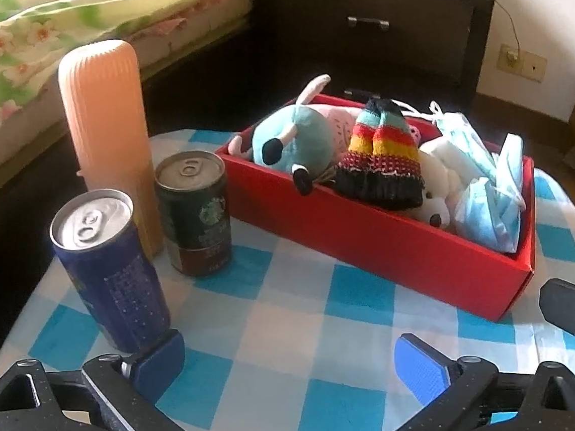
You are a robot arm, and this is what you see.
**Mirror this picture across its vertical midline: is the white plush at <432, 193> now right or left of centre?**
left

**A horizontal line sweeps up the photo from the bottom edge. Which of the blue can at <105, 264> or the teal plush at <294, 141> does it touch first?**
the blue can

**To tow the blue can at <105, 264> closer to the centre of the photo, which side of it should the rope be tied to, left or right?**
right

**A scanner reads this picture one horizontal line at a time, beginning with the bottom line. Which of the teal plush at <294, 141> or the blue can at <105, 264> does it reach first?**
the blue can

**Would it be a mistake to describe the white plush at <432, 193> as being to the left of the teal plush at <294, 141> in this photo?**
yes

